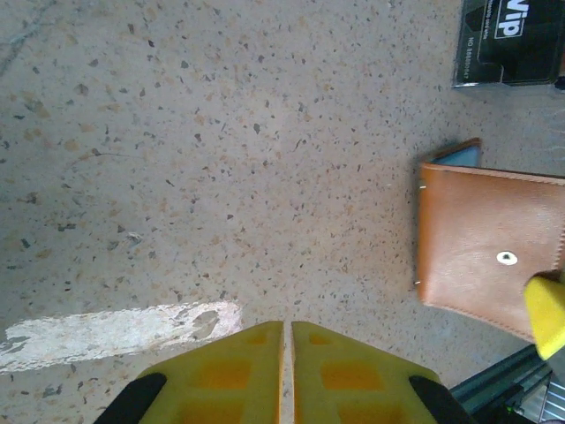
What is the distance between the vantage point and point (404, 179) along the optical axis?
0.749ft

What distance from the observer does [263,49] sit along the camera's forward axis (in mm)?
145

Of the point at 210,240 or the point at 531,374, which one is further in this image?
the point at 531,374

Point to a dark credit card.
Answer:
(508, 43)

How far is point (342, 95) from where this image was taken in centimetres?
17.9

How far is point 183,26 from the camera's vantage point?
0.123 meters

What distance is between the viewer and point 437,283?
0.240 meters

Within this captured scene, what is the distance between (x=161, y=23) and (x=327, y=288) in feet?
0.495

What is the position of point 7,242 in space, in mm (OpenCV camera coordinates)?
(-82, 9, 101)

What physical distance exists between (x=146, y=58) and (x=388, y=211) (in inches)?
6.51

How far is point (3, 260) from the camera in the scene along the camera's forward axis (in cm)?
10.1

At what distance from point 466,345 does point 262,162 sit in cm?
32.3

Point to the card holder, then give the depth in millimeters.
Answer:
(481, 243), 207 millimeters

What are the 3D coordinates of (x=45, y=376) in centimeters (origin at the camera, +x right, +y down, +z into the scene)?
(-7.9, 5.5, 11.3)

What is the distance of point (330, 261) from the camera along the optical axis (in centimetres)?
19.5

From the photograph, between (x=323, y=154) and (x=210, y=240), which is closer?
(x=210, y=240)

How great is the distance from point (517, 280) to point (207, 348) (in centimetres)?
20.1

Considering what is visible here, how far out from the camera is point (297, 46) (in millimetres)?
156
